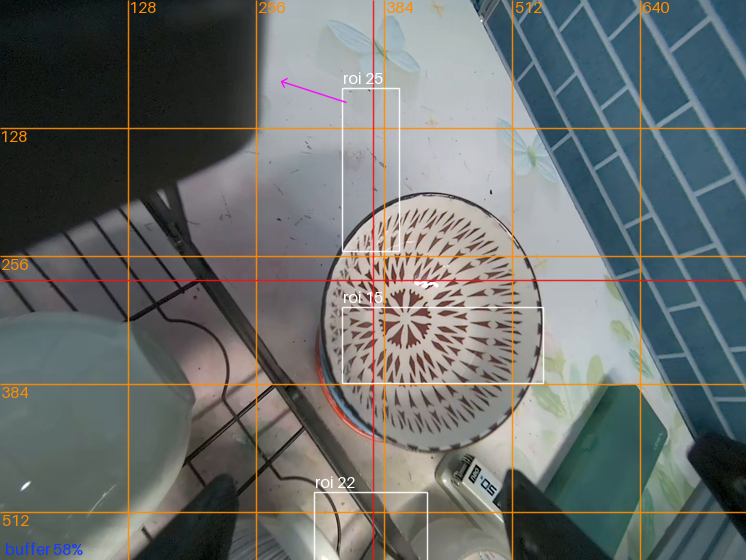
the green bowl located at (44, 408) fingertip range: 12 cm
